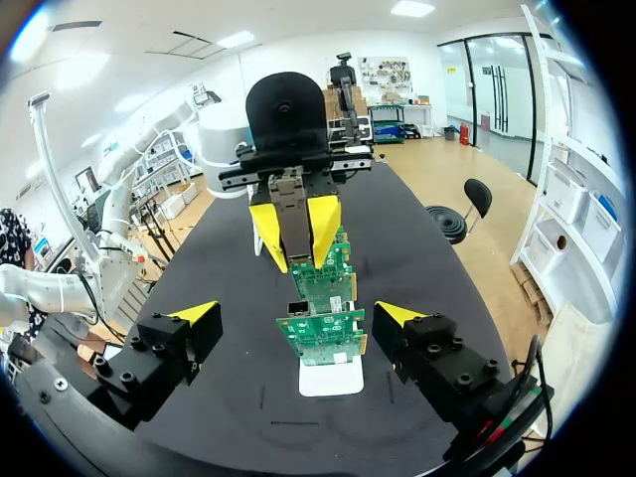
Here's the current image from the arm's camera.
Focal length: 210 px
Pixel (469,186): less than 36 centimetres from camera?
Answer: no
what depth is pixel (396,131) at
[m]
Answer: Roughly 3.401 metres from the viewpoint.
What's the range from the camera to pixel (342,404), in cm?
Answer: Around 18.2 centimetres.
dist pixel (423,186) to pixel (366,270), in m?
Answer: Around 2.148 metres, point to point.
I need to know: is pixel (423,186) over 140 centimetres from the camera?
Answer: yes
